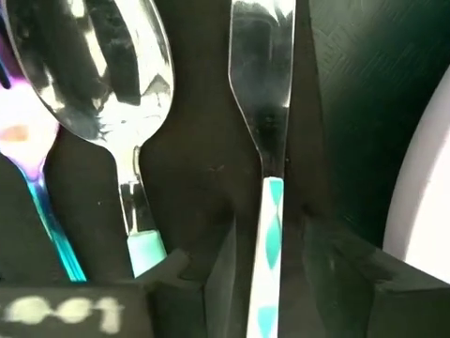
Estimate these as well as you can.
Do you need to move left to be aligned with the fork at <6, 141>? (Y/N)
Y.
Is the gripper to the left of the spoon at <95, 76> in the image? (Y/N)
N.
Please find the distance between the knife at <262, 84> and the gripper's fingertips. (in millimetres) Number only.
49
